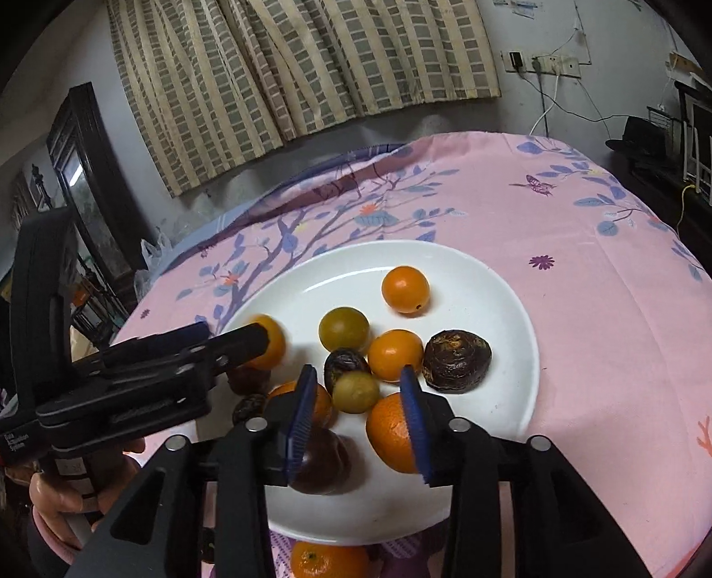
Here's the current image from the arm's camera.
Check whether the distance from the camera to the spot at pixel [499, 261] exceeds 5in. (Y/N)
Y

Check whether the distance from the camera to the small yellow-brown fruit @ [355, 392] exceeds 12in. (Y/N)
N

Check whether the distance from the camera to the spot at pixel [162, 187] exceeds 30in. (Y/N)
Y

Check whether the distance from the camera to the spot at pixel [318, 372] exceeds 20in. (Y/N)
N

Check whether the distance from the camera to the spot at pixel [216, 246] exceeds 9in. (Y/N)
Y

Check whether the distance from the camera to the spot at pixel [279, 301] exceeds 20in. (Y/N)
N

